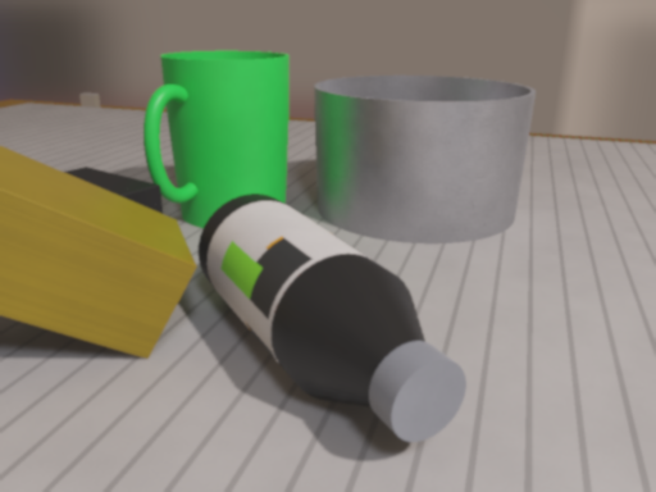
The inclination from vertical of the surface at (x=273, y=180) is 4 degrees.
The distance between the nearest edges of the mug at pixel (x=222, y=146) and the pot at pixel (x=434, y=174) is 18 mm.
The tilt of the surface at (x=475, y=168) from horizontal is 88 degrees.
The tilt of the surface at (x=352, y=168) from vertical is 2 degrees.
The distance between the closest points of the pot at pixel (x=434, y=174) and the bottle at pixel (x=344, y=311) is 87 mm.
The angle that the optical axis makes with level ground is 22 degrees.
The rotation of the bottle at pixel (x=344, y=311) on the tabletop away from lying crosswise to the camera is 61 degrees.
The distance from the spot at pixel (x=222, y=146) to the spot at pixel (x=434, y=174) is 140 mm.
